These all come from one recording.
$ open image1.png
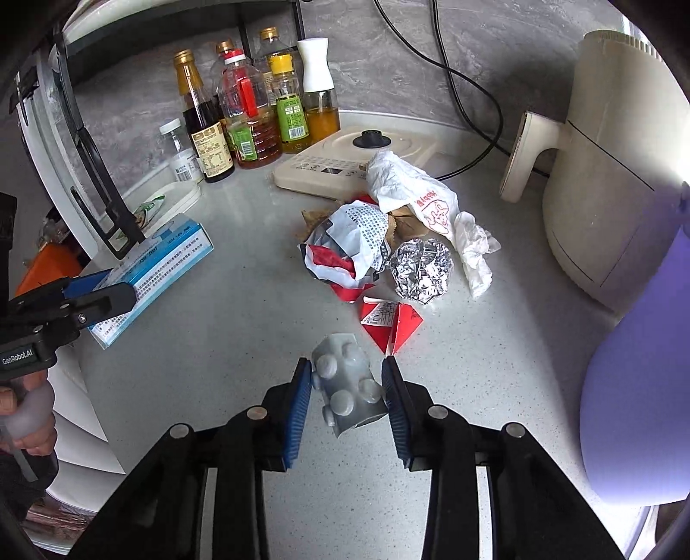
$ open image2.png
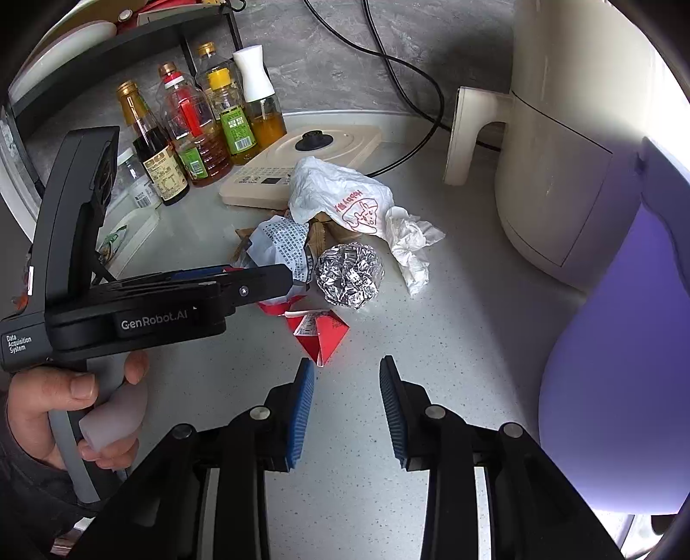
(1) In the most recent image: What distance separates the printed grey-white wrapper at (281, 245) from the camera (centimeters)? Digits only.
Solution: 17.6
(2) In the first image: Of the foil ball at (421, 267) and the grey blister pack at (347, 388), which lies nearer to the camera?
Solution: grey blister pack
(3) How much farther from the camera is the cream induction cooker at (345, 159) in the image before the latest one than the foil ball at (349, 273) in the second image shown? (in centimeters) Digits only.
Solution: 13.4
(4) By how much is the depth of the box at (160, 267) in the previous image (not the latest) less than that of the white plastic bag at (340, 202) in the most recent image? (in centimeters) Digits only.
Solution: 6.3
